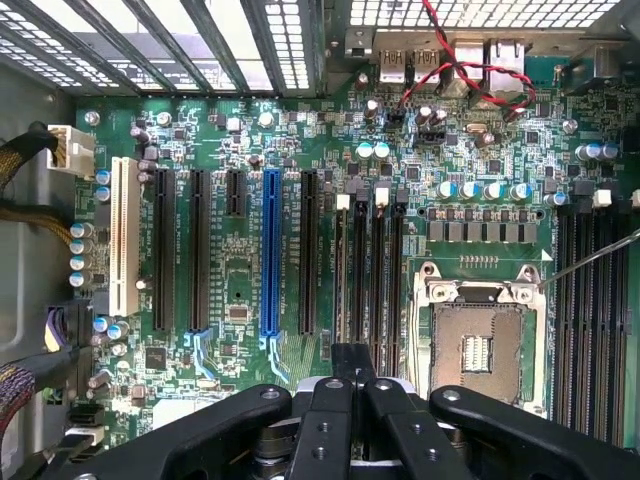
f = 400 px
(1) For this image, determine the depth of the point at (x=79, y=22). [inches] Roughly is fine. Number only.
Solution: 6
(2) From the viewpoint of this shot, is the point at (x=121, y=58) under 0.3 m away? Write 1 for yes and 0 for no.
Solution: 1
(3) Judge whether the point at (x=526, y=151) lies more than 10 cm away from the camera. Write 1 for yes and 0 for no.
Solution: 1
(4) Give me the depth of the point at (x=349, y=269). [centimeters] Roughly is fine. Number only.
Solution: 22
